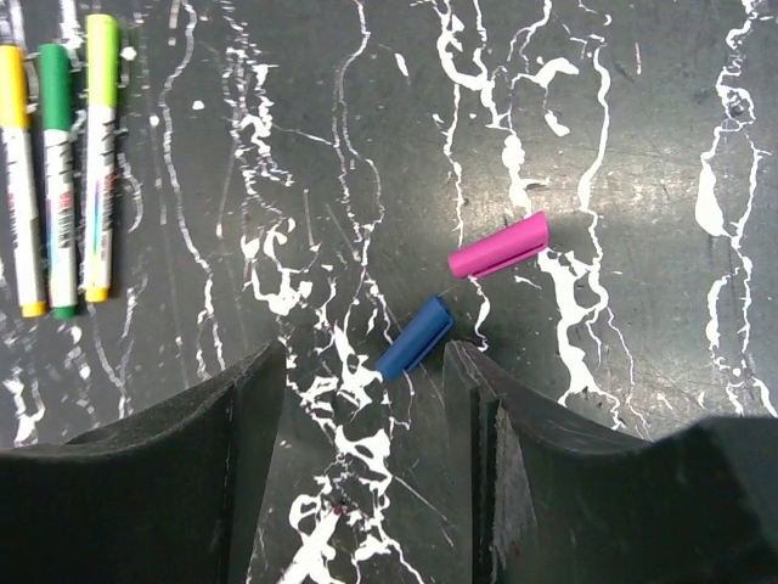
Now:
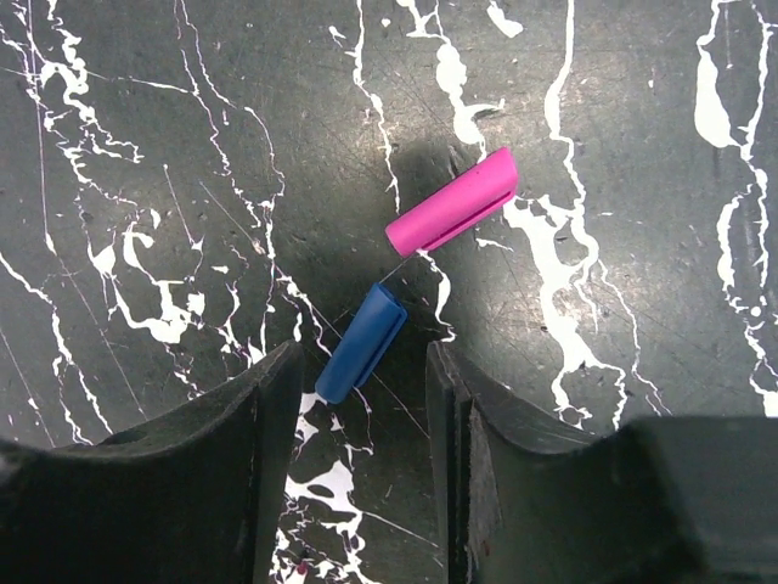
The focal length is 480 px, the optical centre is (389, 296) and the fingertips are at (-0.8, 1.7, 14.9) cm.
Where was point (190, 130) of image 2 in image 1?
[327, 169]
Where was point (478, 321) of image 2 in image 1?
[506, 339]
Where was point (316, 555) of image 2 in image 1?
[350, 504]
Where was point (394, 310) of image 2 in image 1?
[444, 318]
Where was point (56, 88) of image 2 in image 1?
[249, 131]
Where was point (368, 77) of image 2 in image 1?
[454, 150]
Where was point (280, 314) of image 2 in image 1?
[361, 307]
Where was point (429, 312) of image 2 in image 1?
[471, 324]
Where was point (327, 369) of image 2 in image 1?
[386, 354]
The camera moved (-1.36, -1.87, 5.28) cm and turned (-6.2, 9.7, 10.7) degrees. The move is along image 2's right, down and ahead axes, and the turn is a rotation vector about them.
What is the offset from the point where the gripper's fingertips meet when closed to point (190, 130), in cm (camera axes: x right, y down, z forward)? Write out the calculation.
In image 1: (327, 169)
Lens distortion: small, but the parallax is too slight for a reliable depth
Depth by eye ≈ 14.7 cm
Right of the camera = (x − centre x) × depth ÷ focal length = (190 − 389) × 14.7 ÷ 480 = -6.1 cm
Down from the camera = (y − centre y) × depth ÷ focal length = (130 − 296) × 14.7 ÷ 480 = -5.1 cm
From the fingertips = (right, down, depth) − fingertips = (-6.1, -5.1, 14.7) − (-0.8, 1.7, 14.9) = (-5.3, -6.8, -0.2) cm
Is that point where the fingertips would close? no
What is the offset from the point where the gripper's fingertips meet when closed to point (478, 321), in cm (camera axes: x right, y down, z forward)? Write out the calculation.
In image 1: (506, 339)
Lens distortion: small
With the camera's turn undone = (506, 339) rotated by (6.2, -9.7, -10.7) degrees = (424, 272)
Parallax in x = 424 − 478 = -54 px
Pixels from centre = 424 − 389 = 35 px
Depth = (focal length × move right − pixels from centre × move ahead) ÷ parallax = (480 × (-1.36) − 35 × 5.28) ÷ (-54) = (-652.8 − 184.8) ÷ (-54) = -837.6 ÷ (-54) = 15.5 cm
Right of the camera = (x − centre x) × depth ÷ focal length = (478 − 389) × 15.5 ÷ 480 = 2.9 cm
Down from the camera = (y − centre y) × depth ÷ focal length = (321 − 296) × 15.5 ÷ 480 = 0.8 cm
From the fingertips = (right, down, depth) − fingertips = (2.9, 0.8, 15.5) − (-0.8, 1.7, 14.9) = (3.7, -0.9, 0.6) cm
Is that point where the fingertips would close? maybe
